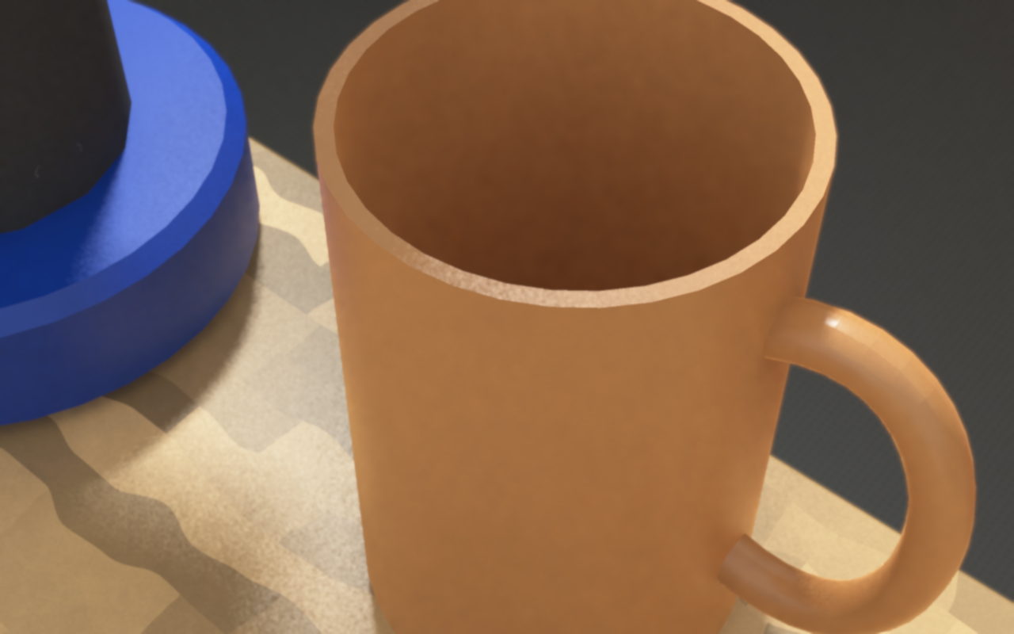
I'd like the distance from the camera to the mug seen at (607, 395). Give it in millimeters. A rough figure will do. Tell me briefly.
The range from the camera to the mug seen at (607, 395) is 210 mm.
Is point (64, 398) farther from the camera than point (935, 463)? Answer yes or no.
Yes
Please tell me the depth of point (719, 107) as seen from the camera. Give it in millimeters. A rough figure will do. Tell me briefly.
The depth of point (719, 107) is 252 mm.
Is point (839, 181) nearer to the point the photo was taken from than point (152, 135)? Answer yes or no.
No
